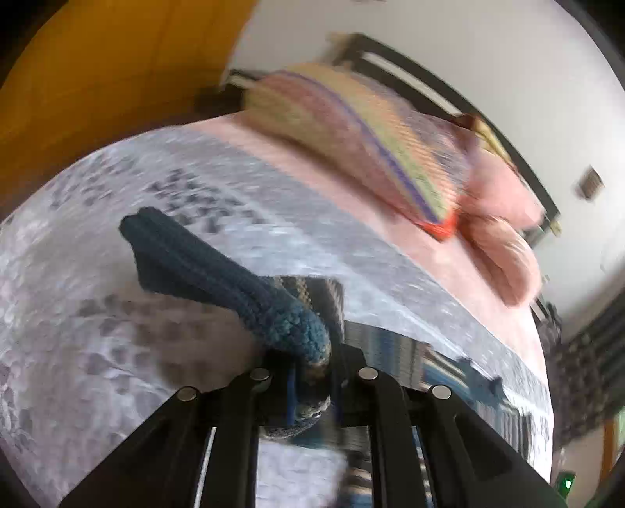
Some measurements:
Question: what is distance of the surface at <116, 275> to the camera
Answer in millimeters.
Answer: 196 mm.

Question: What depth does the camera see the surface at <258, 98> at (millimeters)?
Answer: 499 mm.

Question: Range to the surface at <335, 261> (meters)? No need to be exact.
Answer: 0.36 m.

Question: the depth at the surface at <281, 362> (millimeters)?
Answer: 87 mm.

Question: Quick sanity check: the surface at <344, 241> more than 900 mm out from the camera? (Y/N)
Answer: N.

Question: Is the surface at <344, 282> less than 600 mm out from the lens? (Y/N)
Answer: Y.

